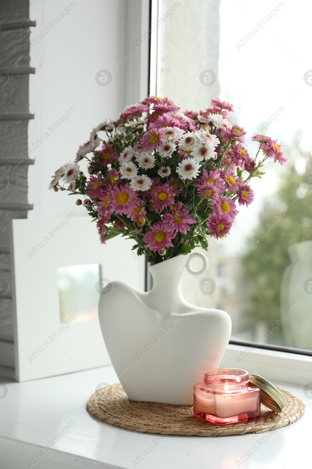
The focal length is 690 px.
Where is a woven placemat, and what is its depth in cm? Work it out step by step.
Pixel: (182, 415)
Opposite edges: (88, 409), (300, 417)
Size in the image = √((300 - 88)² + (417 - 409)²) = 212 px
Physical size ≈ 29.9 cm
Distance from the camera = focal length · physical size / size in the image = 690 · 29.9 / 212 = 97.3 cm
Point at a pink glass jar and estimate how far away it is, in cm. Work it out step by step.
Pixel: (226, 397)
Opposite edges: (193, 393), (259, 401)
Size in the image = √((259 - 193)² + (401 - 393)²) = 66 px
Physical size ≈ 9.2 cm
Distance from the camera = focal length · physical size / size in the image = 690 · 9.2 / 66 = 96.2 cm
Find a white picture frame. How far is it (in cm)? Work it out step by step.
Pixel: (44, 293)
Opposite edges: (42, 377), (75, 211)
Size in the image = √((75 - 42)² + (377 - 211)²) = 169 px
Physical size ≈ 29.1 cm
Distance from the camera = focal length · physical size / size in the image = 690 · 29.1 / 169 = 118.8 cm
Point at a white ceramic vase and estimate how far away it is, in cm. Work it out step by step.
Pixel: (162, 336)
Opposite edges: (156, 264), (169, 403)
Size in the image = √((169 - 156)² + (403 - 264)²) = 140 px
Physical size ≈ 20.4 cm
Distance from the camera = focal length · physical size / size in the image = 690 · 20.4 / 140 = 100.5 cm
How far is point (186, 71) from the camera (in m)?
1.43
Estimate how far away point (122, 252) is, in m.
1.31
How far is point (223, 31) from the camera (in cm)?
135.0
